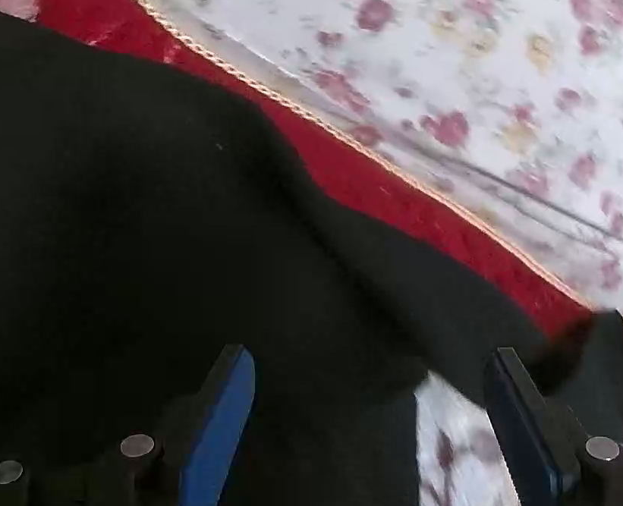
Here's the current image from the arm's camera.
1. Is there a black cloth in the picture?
Yes, there is a black cloth.
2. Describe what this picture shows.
A gripper with blue-padded fingers is over a large black cloth, with red fabric edged in gold-colored braid and a white floral-patterned material beyond it.
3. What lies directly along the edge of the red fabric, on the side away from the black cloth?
a thin gold braided trim
4. Give the depth of the floral sheet @ (524,15) relative to the camera. Round it. Answer in a sentence.
The distance from the camera to the floral sheet @ (524,15) comes out to 0.25m.
